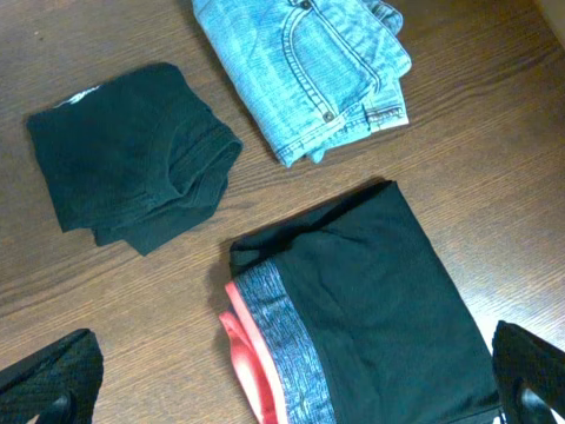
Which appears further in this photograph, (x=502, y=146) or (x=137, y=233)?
(x=502, y=146)

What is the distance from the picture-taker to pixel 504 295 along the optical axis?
1.183 ft

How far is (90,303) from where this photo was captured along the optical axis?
0.343 meters

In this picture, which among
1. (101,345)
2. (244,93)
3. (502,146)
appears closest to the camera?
(101,345)

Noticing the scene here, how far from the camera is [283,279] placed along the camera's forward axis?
0.319 metres

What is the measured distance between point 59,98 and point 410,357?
1.342 ft

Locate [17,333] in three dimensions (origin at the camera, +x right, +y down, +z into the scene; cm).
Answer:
(-23.6, 10.8, 33.6)

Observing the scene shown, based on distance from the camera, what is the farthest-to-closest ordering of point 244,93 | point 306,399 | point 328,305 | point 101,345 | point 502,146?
point 502,146
point 244,93
point 328,305
point 306,399
point 101,345

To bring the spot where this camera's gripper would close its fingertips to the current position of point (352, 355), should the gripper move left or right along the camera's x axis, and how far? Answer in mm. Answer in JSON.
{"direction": "right", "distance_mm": 58}

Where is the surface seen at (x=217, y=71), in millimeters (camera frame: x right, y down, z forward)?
(-66, -143, 387)

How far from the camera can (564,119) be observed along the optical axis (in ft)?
1.291

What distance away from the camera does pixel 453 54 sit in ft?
1.316

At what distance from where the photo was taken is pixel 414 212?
1.215ft

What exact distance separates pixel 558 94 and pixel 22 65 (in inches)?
21.73

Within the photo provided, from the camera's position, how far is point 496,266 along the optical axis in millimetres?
365

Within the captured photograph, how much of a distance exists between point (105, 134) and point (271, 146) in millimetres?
151

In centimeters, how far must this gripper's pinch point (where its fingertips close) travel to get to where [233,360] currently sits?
23.8

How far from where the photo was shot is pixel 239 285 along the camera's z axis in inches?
12.43

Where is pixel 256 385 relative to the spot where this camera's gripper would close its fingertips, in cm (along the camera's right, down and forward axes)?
(-2.1, 10.3, 20.8)

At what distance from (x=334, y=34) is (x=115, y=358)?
353 millimetres

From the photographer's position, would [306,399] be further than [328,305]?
No

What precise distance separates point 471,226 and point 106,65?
39.7 cm

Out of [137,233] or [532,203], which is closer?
[137,233]

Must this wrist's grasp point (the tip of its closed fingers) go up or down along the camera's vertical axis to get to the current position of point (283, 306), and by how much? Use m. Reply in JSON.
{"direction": "down", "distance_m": 0.042}

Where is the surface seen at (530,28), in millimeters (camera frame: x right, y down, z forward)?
(269, -199, 410)

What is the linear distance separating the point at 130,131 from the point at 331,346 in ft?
0.832

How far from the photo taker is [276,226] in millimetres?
361
